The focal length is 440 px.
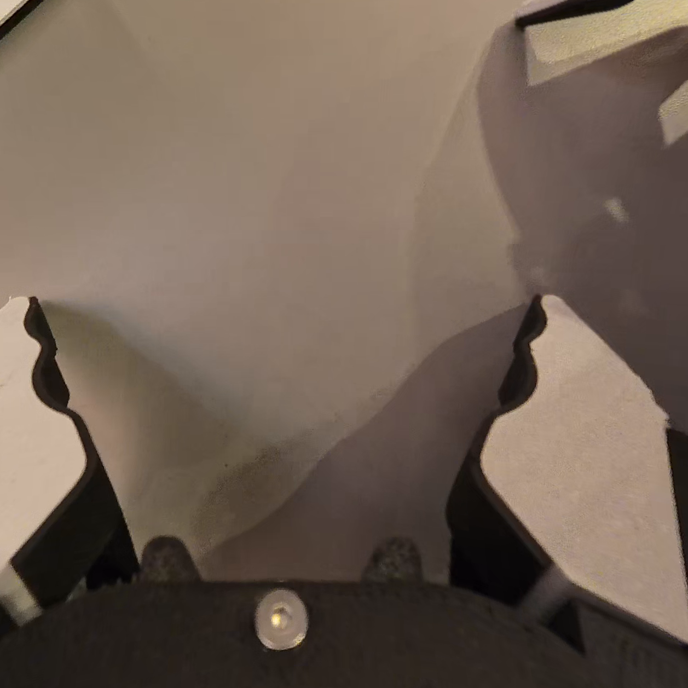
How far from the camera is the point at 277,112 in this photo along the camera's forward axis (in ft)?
0.428

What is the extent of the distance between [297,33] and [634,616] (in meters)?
0.156

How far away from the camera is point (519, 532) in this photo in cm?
6.7

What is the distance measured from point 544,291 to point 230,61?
120mm

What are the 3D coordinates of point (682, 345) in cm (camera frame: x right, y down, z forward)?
(9.8, -0.1, 14.7)

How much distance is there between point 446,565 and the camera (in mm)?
139

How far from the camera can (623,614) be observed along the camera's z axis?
0.200ft

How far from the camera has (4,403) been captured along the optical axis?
7.4 cm

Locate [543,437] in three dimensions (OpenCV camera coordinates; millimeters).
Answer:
(32, 15, 82)

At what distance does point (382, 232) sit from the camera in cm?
13.5

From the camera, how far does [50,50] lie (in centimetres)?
12.0

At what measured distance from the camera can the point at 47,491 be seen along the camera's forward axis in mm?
62

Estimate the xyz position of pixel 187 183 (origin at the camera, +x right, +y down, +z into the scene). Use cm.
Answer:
(-4.9, -5.0, 12.7)

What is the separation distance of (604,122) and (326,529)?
15.0 cm

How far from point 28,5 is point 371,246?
0.133m

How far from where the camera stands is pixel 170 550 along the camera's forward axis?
58mm

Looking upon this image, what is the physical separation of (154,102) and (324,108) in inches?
2.10
